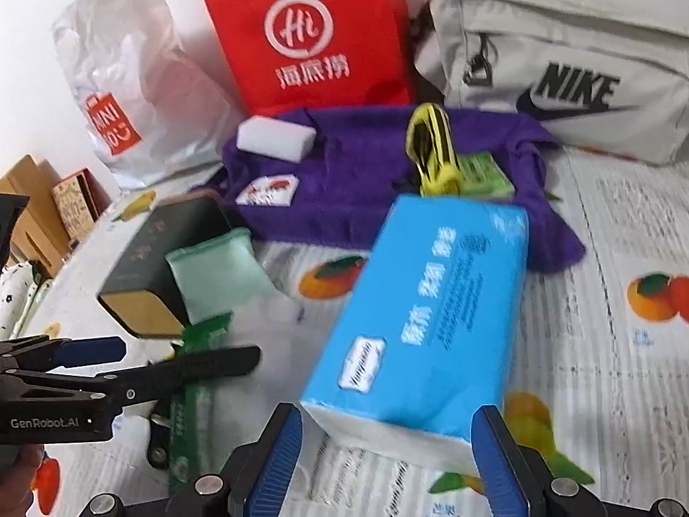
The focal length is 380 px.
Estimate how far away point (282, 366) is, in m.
0.227
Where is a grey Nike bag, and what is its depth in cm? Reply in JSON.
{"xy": [616, 82], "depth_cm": 28.5}
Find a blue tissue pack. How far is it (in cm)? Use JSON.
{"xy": [417, 351], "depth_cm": 16.7}
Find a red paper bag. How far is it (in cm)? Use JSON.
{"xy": [309, 15], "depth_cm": 33.1}
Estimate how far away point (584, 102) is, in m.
0.312
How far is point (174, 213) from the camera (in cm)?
28.2
